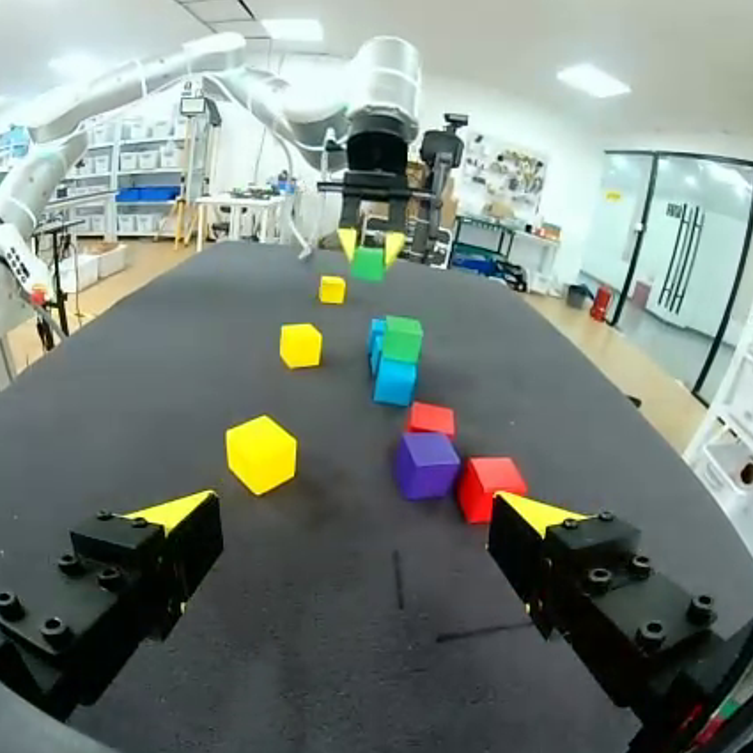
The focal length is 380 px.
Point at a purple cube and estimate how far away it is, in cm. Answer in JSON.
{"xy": [426, 454], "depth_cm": 21.7}
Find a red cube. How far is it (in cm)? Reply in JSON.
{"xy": [486, 477], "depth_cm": 20.6}
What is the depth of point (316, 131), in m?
0.431
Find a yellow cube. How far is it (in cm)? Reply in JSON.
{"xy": [261, 449], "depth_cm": 19.7}
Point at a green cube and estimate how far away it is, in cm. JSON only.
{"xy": [403, 339], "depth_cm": 30.8}
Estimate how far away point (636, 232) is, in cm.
350.1
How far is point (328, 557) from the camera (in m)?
0.176
